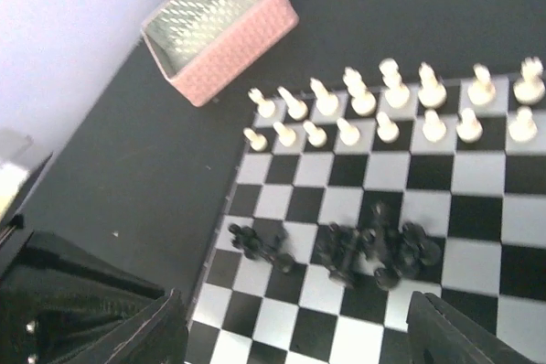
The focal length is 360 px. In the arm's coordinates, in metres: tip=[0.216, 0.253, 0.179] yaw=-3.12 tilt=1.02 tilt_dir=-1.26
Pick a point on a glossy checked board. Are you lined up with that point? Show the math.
Glossy checked board: at (293, 339)
Spot straight below the gripper: (404, 353)
Gap right in the picture ≈ -0.077 m
Gap up in the picture ≈ 0.012 m
Picture right, in the arm's axes = (cos(yaw), sin(yaw)) = (cos(-3.12), sin(-3.12)) = (-1.000, -0.022)
Picture up, in the arm's axes = (-sin(yaw), cos(yaw)) = (0.022, -1.000)
Move = gap right * picture right + gap up * picture up = -0.077 * (-1.000, -0.022) + 0.012 * (0.022, -1.000) = (0.077, -0.010) m
Target = tip + move = (0.216, 0.253) + (0.077, -0.010) = (0.293, 0.243) m
Length of the move = sqrt(0.077^2 + (-0.010)^2) = 0.078 m
Lined up (within 0.02 m)? 0.078 >= 0.02, so no
